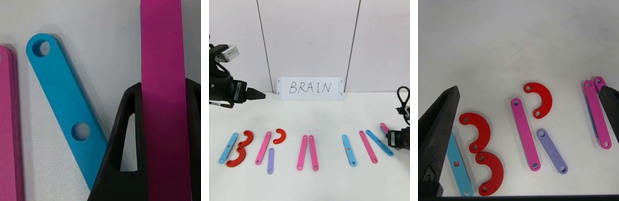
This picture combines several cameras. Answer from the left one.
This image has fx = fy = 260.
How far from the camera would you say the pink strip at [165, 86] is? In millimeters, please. About 117 mm.
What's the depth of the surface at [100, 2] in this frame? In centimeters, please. About 15.4 cm.
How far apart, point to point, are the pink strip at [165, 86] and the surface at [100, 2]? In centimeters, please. About 6.9 cm.
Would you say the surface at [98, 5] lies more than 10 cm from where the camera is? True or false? True.
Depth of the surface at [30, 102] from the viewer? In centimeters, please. About 15.8 cm.
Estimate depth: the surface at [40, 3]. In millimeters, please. About 163 mm.
